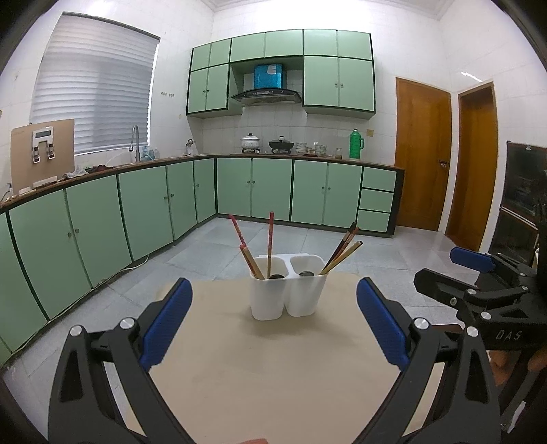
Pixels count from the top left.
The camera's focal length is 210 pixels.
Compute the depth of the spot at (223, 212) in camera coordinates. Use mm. approximately 2574 millimeters
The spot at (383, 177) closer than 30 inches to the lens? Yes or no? no
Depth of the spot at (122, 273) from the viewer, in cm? approximately 127.2 centimeters
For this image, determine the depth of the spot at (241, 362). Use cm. approximately 30.3 centimeters
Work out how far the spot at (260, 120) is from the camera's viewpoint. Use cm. approximately 258.5 centimeters
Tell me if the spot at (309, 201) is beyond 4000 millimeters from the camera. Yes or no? no
